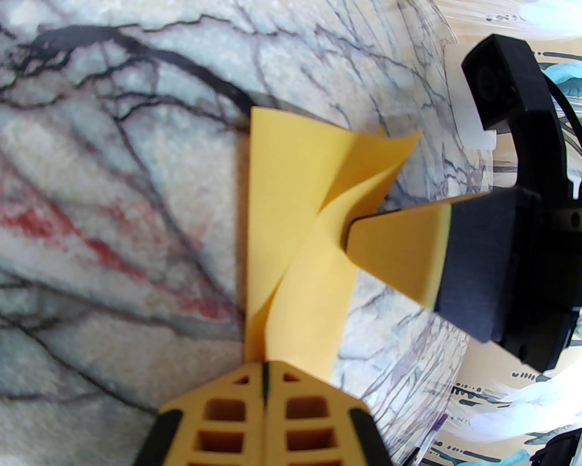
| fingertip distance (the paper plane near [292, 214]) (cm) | 5.0 |
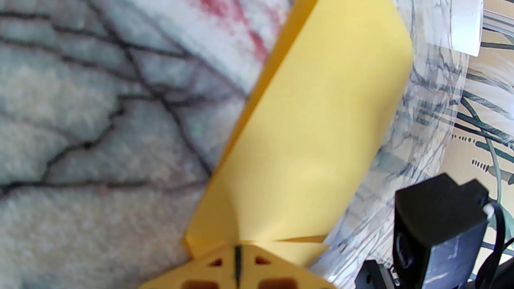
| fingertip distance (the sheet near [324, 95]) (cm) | 6.3 |
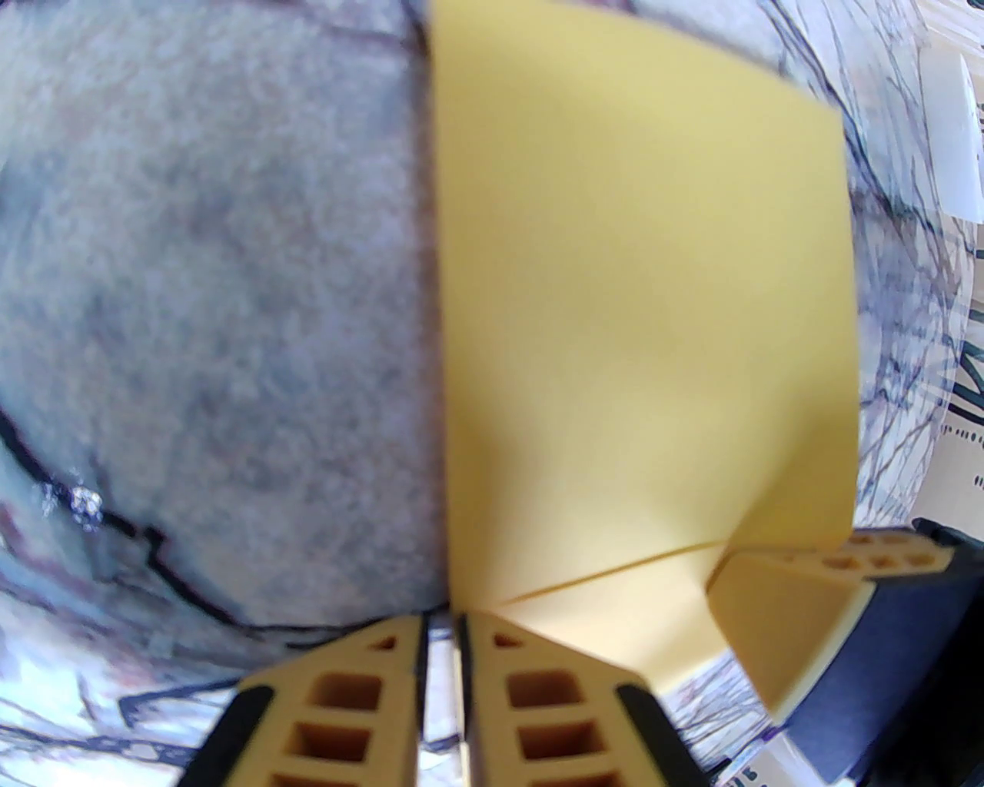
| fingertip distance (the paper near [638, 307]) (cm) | 7.0 |
